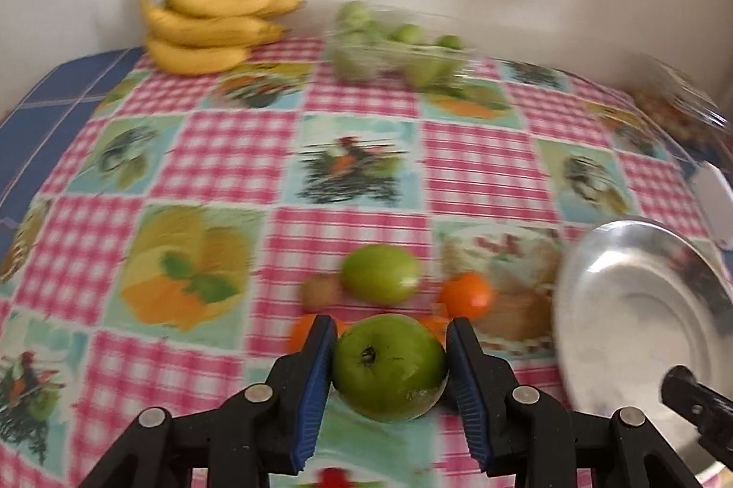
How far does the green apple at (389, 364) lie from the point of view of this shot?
95 mm
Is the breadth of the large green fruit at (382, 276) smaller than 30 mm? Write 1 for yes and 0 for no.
0
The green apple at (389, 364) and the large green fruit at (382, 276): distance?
124 mm
